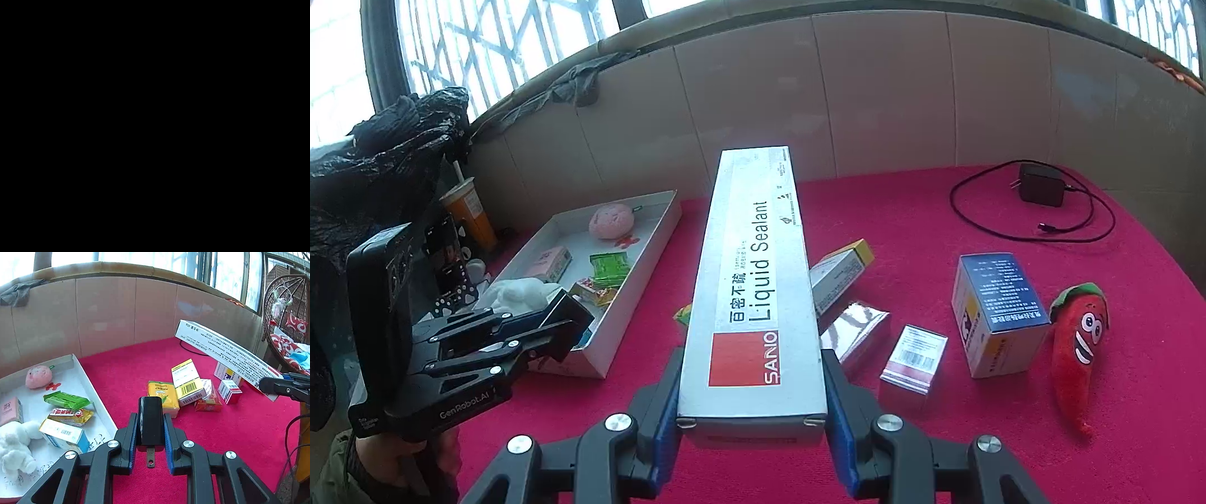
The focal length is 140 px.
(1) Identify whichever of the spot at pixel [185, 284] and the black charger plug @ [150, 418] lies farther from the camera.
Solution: spot at pixel [185, 284]
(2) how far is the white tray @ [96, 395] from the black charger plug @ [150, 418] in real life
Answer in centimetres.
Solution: 13.7
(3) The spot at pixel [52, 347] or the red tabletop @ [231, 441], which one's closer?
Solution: red tabletop @ [231, 441]
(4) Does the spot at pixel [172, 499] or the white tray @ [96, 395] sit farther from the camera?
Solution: white tray @ [96, 395]
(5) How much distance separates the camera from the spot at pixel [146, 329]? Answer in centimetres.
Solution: 51.5
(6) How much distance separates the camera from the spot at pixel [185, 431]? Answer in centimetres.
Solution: 21.6
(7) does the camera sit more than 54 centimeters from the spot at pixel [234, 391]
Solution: no
